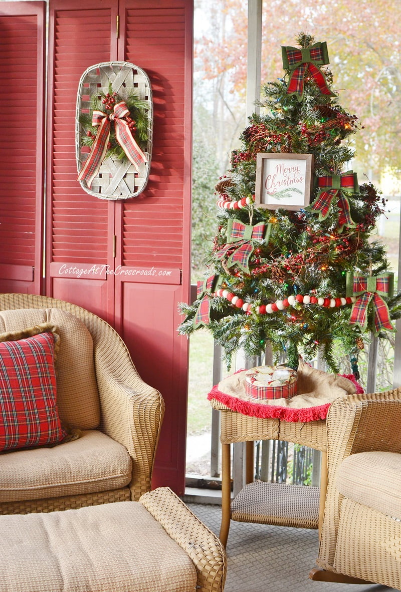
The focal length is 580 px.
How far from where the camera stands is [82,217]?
2645 millimetres

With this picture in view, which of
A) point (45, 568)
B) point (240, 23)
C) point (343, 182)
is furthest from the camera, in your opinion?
point (240, 23)

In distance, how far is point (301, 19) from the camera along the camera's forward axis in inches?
210

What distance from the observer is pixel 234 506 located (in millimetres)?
2275

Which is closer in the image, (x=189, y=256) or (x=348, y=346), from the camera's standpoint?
(x=348, y=346)

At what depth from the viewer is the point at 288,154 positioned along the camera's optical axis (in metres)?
2.03

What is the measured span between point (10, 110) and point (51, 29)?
0.40 m

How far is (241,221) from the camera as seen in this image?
86.9 inches

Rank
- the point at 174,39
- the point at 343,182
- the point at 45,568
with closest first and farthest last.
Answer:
the point at 45,568 < the point at 343,182 < the point at 174,39

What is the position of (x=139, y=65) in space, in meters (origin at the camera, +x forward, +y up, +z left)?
(2.51, 1.00, 0.27)

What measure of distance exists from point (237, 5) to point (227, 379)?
4560mm

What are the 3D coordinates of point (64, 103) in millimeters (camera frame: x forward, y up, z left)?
(2607, 869, 615)

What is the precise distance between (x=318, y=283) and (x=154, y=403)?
2.38 ft

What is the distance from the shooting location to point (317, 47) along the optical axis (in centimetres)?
209

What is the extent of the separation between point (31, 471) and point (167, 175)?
1347 millimetres

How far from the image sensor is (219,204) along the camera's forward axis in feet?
7.41

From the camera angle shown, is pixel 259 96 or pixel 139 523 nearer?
pixel 139 523

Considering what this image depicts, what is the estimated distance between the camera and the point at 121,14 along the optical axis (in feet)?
8.22

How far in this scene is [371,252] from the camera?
6.78 ft

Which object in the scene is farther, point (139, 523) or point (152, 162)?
point (152, 162)

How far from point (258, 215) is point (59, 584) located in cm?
141

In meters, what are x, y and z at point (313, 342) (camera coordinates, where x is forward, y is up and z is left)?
(2.09, -0.17, -0.41)

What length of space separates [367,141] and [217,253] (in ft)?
11.8
